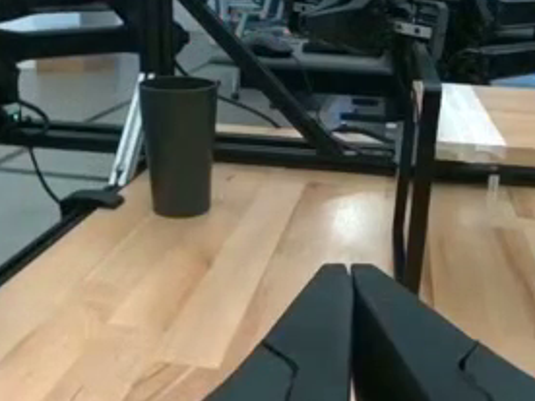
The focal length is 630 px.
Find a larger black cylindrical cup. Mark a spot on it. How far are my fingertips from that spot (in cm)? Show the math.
Where the fingertips would meet: at (357, 286), depth ≈ 10.9 cm
Larger black cylindrical cup: at (177, 97), depth ≈ 58.2 cm
Ahead = object depth - fingertip depth = 58.2 - 10.9 = 47.3 cm
Right of the fingertips ≈ -12.0 cm
Down from the fingertips ≈ -9.4 cm
Total distance = √(ahead² + right² + down²) = √(47.3² + (-12.0)² + (-9.4)²) = 49.7 cm
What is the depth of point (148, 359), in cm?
40.8
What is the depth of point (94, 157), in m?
0.855
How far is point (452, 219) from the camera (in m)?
0.648
